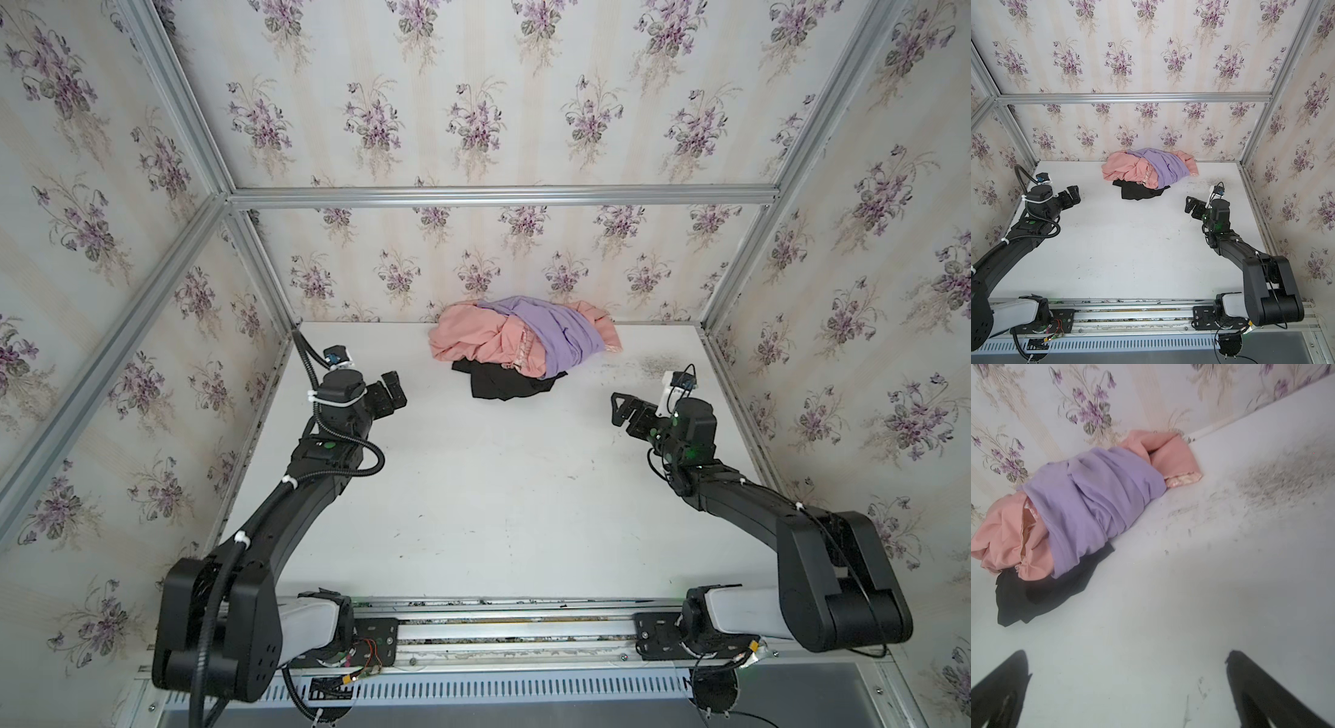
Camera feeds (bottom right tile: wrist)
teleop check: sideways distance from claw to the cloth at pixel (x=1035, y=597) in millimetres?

left 125 mm

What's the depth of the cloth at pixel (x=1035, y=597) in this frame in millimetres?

about 291 mm

